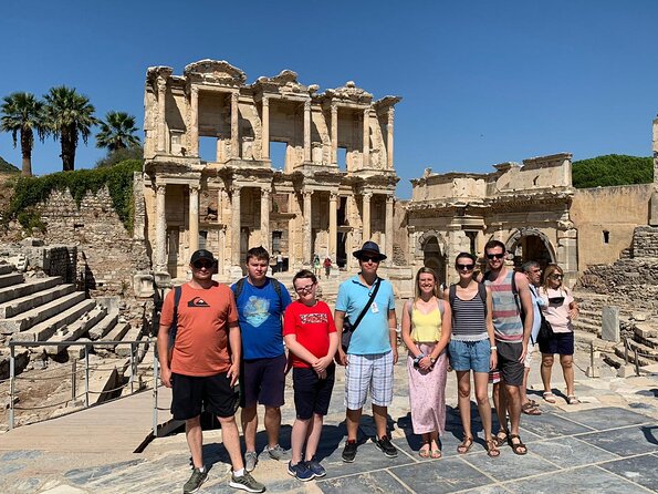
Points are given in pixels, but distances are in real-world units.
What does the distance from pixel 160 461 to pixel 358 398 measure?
1958mm

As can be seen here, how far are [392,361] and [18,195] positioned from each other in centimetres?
2924

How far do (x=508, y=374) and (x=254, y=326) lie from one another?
8.43 feet

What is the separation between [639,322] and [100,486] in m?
18.9

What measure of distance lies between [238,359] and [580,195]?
24.4 metres

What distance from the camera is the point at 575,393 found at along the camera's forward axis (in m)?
7.42

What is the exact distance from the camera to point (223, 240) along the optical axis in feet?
93.8

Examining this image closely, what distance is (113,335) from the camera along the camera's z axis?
47.7ft

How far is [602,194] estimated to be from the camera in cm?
2444

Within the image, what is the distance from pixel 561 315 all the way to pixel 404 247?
1133 inches

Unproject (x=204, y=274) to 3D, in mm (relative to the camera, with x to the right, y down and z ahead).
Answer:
(-1097, 238, 4610)

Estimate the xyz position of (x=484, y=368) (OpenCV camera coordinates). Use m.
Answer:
(1.54, 1.19, 5.09)

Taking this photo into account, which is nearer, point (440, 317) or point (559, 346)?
point (440, 317)

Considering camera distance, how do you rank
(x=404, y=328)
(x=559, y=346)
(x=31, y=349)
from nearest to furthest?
(x=404, y=328) < (x=559, y=346) < (x=31, y=349)

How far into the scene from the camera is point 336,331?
16.0 ft

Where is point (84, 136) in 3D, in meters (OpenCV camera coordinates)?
(-16.03, -7.22, 34.65)

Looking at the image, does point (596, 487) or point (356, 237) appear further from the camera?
point (356, 237)

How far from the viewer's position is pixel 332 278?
89.8ft

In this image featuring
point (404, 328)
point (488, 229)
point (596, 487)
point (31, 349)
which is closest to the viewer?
point (596, 487)

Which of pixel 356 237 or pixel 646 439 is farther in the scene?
pixel 356 237

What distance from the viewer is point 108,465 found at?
4.87 metres

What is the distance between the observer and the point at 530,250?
30339 millimetres

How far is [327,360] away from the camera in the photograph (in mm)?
4736
